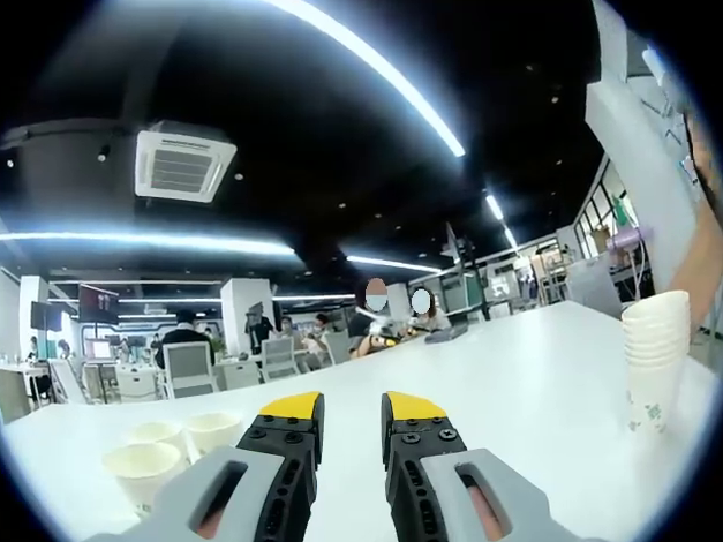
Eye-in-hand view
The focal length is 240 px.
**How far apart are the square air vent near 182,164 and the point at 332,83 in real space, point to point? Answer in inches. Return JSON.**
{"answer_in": 60.6}

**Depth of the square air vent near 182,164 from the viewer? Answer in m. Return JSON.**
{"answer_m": 1.674}

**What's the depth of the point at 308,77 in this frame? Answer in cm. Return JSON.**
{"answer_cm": 151.5}

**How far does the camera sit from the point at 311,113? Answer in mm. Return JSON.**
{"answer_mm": 1899}

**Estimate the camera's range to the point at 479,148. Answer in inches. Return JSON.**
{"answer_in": 102.2}

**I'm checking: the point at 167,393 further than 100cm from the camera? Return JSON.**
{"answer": true}

